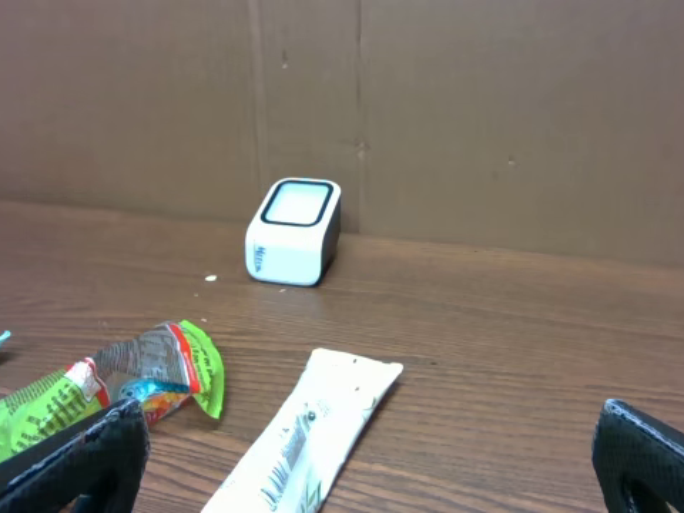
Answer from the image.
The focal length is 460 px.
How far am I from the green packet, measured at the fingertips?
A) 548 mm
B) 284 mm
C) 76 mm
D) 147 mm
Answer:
B
